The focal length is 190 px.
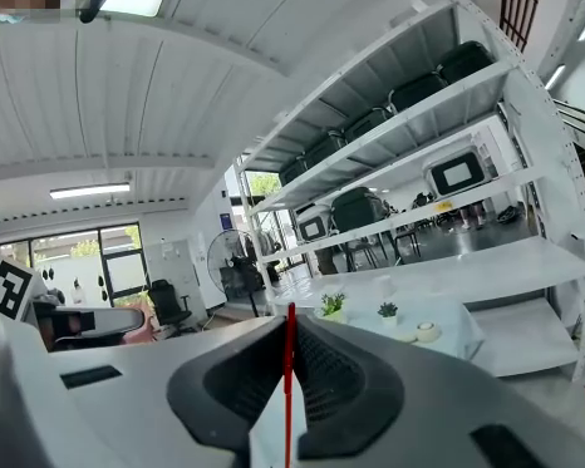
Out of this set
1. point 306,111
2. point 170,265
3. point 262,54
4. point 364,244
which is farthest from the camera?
point 170,265

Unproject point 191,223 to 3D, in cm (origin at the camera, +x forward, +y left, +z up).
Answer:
(437.9, 250.4, 23.0)

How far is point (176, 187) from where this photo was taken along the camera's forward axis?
370.3 cm

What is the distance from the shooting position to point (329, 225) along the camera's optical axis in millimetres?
1285

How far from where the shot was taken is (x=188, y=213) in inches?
173.70

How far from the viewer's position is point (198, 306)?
3580mm

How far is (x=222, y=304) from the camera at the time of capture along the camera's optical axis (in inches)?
158.31

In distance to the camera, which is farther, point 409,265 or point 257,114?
point 257,114

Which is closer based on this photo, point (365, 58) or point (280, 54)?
point (365, 58)

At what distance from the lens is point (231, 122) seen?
2375 mm

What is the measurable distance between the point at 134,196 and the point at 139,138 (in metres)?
1.959

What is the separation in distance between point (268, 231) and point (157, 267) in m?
3.148

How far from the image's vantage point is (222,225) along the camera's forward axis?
489.5 centimetres

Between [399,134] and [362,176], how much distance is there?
0.608 meters

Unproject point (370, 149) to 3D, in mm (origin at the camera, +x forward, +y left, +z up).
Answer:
(1005, -463, 493)

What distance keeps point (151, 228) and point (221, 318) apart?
255.6 centimetres

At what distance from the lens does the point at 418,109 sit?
2.052 ft

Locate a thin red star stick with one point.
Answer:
(286, 407)
